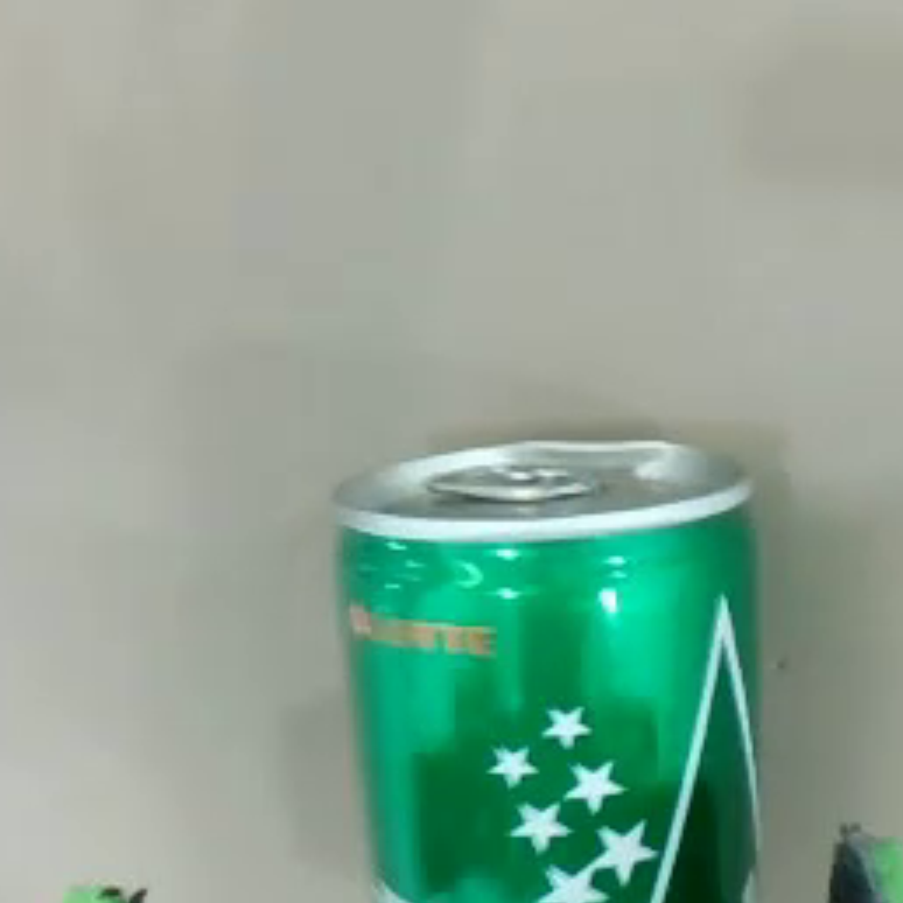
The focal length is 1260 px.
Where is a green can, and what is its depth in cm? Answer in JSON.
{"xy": [547, 617], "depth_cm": 14.0}
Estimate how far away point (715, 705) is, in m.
0.149
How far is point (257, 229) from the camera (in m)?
0.187
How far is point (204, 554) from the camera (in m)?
0.204
